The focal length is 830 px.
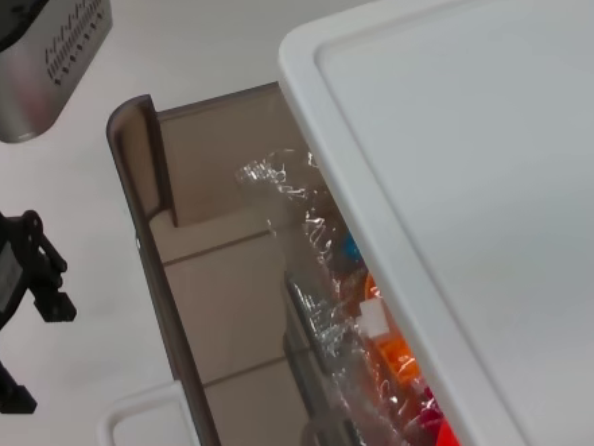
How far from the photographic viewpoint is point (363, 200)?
0.959 ft

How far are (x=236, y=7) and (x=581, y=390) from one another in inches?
22.44

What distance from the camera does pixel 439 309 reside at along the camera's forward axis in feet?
0.884

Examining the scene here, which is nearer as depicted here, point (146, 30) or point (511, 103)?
point (511, 103)

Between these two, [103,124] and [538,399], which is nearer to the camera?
[538,399]

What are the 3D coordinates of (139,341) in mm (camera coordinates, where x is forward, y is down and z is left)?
(565, 80, 106)

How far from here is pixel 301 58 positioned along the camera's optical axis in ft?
1.078

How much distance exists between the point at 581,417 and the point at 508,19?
0.169m

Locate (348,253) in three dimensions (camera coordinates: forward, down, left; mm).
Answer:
(340, 13, -21)

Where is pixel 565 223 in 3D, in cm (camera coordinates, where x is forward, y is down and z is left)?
(29.2, 0.0, -9.2)

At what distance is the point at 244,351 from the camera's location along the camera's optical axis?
36.9cm

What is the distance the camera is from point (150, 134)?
0.340 meters

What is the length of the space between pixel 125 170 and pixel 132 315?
0.265 meters

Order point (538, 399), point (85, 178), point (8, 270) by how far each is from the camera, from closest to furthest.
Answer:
point (538, 399) < point (8, 270) < point (85, 178)

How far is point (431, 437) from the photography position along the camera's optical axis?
306 mm

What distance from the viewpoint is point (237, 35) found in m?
0.733

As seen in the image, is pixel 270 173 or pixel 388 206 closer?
pixel 388 206

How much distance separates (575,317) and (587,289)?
12 mm

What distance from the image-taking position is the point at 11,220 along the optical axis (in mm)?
429

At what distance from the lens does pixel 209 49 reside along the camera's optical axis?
72.3 cm

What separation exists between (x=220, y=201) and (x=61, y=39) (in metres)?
0.098

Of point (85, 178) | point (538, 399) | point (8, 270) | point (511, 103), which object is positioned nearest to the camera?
point (538, 399)

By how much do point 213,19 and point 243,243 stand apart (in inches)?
16.29
